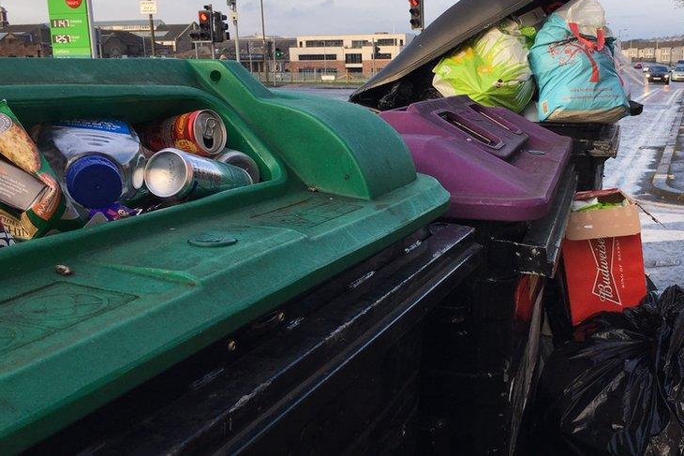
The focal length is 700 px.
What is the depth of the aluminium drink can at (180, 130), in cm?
154.1
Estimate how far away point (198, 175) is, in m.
1.37
